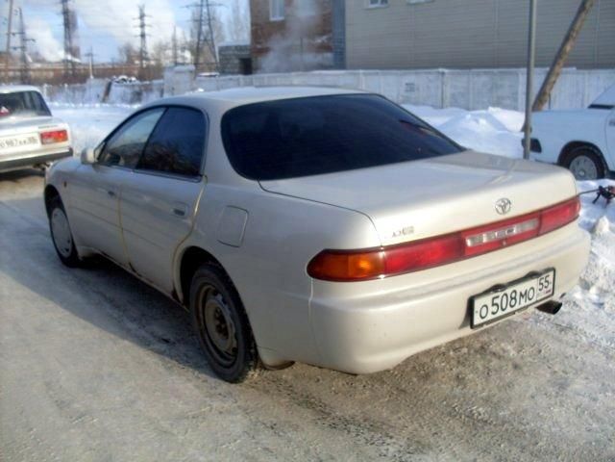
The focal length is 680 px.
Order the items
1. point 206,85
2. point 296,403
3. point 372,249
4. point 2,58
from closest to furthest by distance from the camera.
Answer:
point 372,249 < point 296,403 < point 206,85 < point 2,58

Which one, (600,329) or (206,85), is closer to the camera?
(600,329)

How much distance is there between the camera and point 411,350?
9.80ft

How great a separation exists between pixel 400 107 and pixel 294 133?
41.9 inches

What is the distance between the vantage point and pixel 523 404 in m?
3.31

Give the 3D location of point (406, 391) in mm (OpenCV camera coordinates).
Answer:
(514, 826, 3502)

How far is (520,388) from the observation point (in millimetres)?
3469

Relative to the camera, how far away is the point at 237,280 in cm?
331

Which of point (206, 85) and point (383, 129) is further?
point (206, 85)

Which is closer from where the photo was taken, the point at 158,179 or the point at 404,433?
the point at 404,433

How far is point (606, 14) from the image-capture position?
62.7 feet

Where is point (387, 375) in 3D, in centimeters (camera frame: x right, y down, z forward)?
(44, 78, 368)

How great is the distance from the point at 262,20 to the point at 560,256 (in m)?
31.7

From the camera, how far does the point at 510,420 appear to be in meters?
3.18

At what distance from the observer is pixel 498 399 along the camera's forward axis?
3367 mm

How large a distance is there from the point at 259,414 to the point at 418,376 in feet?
2.94

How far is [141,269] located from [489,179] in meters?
2.31

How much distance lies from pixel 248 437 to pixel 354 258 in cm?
101

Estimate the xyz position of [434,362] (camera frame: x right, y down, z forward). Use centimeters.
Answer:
(71, 73, 379)

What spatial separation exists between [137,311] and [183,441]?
1791 mm

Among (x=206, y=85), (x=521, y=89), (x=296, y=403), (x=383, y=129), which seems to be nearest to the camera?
(x=296, y=403)

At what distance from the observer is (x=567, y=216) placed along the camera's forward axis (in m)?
3.61

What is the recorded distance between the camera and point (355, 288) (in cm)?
287
